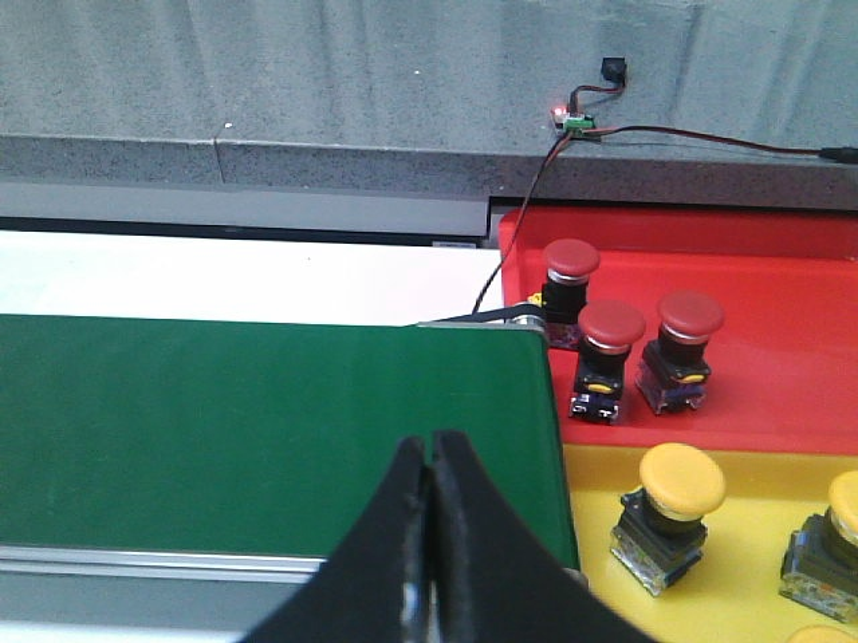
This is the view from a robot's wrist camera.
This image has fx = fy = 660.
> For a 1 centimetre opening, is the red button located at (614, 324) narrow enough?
nope
